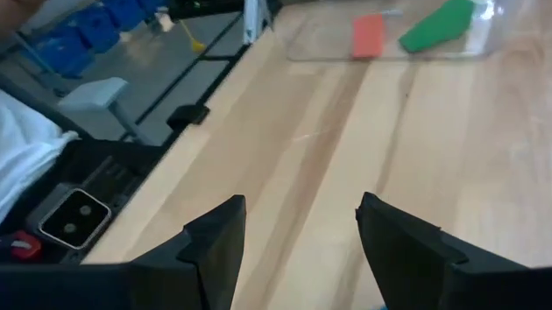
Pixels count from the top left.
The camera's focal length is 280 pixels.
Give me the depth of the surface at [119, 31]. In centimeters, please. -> 282.0 centimeters.
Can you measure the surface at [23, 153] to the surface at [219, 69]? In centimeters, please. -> 171.5 centimeters.
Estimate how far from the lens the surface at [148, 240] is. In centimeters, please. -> 24.5 centimeters.
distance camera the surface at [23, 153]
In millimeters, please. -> 594 millimeters.
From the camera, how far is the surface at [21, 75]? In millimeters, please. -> 2449 millimeters.
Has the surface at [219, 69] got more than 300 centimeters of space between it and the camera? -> No.
